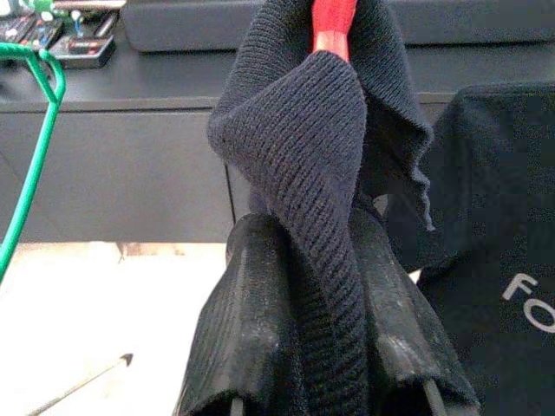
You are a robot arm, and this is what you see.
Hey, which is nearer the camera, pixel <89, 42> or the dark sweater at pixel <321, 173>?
The dark sweater at pixel <321, 173>

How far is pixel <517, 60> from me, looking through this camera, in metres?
About 0.553 metres

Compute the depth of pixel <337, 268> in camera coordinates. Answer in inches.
About 2.4 inches

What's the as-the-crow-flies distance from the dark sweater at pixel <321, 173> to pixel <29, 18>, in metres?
About 0.854 metres

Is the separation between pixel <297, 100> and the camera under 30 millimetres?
No

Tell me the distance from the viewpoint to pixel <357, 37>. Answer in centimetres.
About 9.2 centimetres

